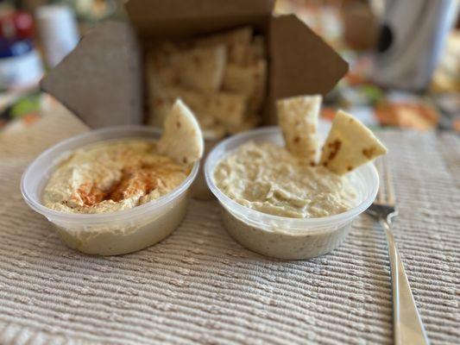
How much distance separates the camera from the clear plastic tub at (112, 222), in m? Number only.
0.310
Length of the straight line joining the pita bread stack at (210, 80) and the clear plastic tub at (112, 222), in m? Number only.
0.163
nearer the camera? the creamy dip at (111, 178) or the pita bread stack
creamy dip
